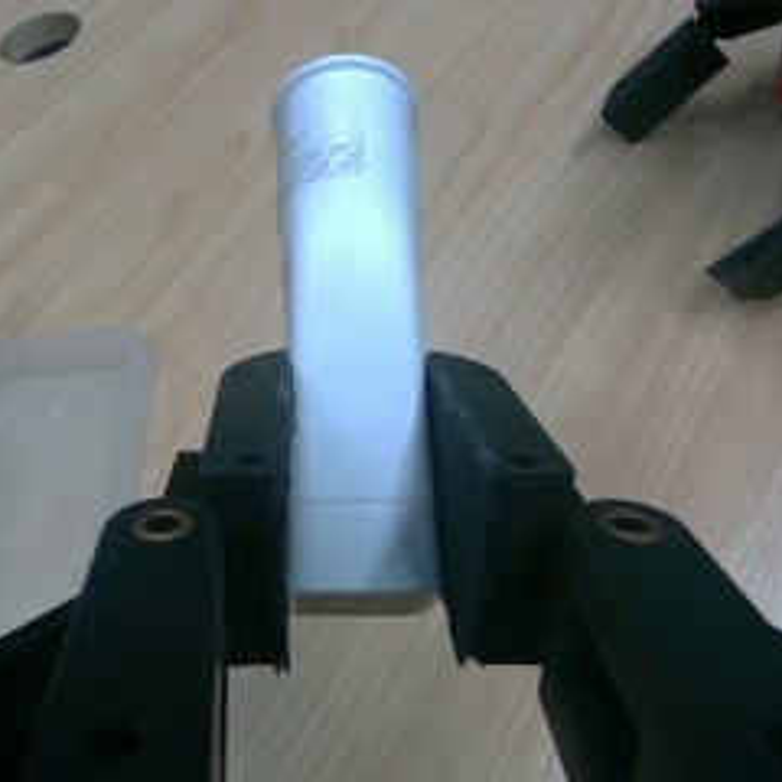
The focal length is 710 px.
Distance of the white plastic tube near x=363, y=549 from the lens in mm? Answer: approximately 91 mm
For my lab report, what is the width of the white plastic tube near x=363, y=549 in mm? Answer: approximately 19 mm
